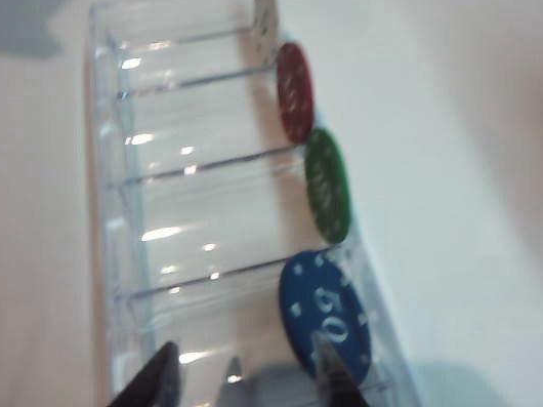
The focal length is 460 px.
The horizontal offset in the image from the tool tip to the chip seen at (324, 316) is 0.7 inches to the right.
